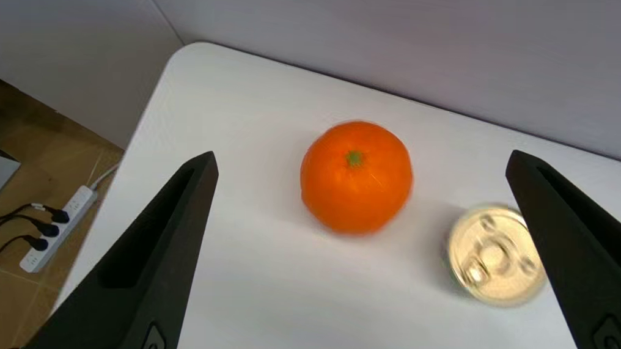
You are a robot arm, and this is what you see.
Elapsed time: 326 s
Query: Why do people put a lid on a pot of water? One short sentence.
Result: A lid traps heat so the water boils faster.
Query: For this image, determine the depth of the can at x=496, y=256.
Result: 10.0 inches
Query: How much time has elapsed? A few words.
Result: 326 seconds
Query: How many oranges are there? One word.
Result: One
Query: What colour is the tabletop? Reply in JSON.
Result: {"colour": "white"}
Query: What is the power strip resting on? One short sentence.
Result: The power strip is on the floor.
